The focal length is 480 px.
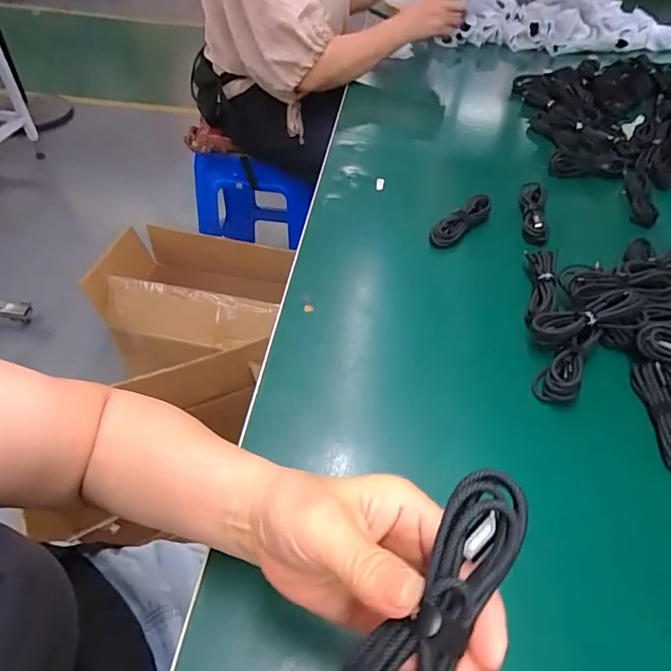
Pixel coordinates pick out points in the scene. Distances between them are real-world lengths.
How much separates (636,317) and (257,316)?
72.5cm

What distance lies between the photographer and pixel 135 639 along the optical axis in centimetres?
41.5

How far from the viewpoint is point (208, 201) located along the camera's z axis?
4.321ft

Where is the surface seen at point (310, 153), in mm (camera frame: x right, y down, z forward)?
(-55, -392, 1029)

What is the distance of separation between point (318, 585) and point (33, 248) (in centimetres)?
228.7

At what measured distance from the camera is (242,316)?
1029mm

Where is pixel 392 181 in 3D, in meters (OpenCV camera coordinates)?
(0.081, -0.219, 0.677)

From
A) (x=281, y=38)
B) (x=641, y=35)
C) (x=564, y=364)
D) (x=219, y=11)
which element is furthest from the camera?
(x=641, y=35)

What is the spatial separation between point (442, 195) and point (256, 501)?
52.0 centimetres

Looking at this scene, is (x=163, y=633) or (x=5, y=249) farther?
(x=5, y=249)

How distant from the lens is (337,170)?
2.275 feet

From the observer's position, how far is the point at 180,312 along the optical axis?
1039 mm

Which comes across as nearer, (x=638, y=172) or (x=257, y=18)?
(x=638, y=172)

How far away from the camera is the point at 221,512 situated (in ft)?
0.867

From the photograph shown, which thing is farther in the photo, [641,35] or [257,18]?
[641,35]

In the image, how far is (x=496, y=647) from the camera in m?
0.170

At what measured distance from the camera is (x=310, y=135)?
1.000 meters

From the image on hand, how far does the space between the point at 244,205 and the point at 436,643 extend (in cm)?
151.7

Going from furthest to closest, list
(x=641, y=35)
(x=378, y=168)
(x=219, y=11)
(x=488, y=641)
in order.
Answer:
1. (x=641, y=35)
2. (x=219, y=11)
3. (x=378, y=168)
4. (x=488, y=641)

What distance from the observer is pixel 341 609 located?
224mm

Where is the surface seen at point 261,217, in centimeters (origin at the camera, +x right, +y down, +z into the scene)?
(-26.4, -41.7, 169.0)

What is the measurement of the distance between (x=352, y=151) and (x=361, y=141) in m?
0.025

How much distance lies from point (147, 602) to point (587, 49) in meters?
1.392
